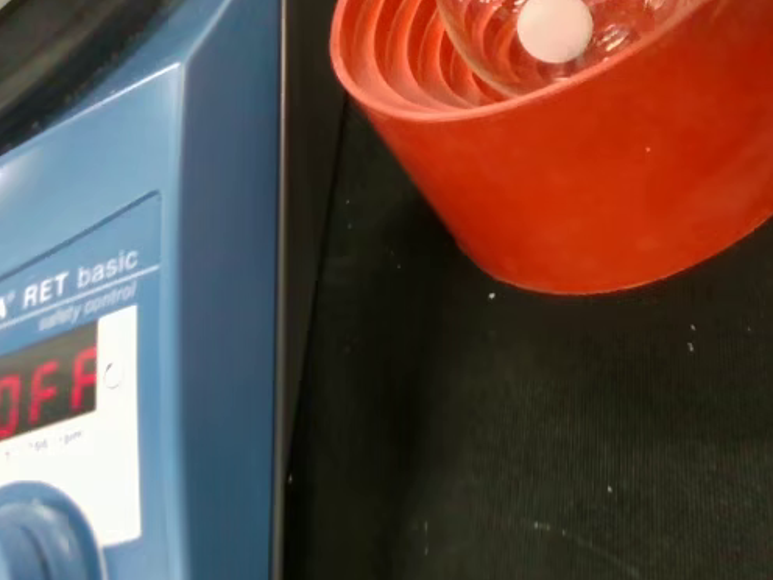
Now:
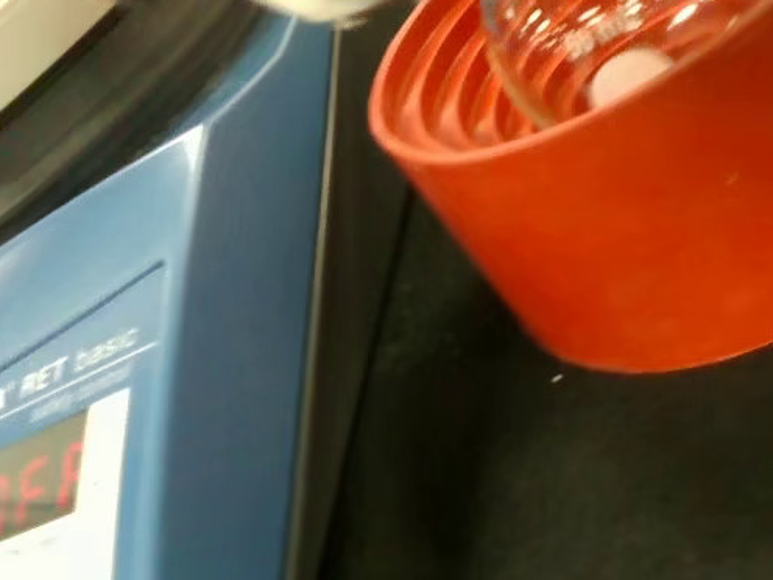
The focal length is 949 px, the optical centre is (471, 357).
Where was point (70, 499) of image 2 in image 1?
[88, 400]
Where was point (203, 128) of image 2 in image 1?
[181, 62]
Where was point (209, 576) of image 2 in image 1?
[220, 465]
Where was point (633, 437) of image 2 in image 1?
[558, 350]
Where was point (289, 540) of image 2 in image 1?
[275, 434]
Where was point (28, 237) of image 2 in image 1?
[12, 157]
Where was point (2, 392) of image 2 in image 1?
[3, 300]
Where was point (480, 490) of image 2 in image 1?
[428, 391]
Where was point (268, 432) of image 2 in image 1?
[255, 343]
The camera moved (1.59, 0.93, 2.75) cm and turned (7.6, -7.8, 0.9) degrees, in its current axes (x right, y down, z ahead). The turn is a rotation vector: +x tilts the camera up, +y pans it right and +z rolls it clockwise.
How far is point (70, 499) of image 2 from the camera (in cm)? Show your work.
In image 1: (88, 400)
Lens distortion: small
With the camera's turn undone = (88, 400) rotated by (-7.6, 7.8, -0.9) degrees = (229, 528)
Parallax in x = 229 - 70 = 159 px
Pixels from centre = 229 - 471 = -242 px
Depth = (focal length * move right - pixels from centre * move ahead) / parallax = (949 * 1.59 - (-242) * 2.75) / 159 = (1508.91 - (-665.5)) / 159 = 2174.41 / 159 = 13.7 cm
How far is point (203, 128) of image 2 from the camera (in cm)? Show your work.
In image 1: (181, 62)
Lens distortion: small
With the camera's turn undone = (181, 62) rotated by (-7.6, 7.8, -0.9) degrees = (321, 206)
Parallax in x = 321 - 203 = 118 px
Pixels from centre = 321 - 471 = -150 px
Depth = (focal length * move right - pixels from centre * move ahead) / parallax = (949 * 1.59 - (-150) * 2.75) / 118 = (1508.91 - (-412.5)) / 118 = 1921.41 / 118 = 16.3 cm
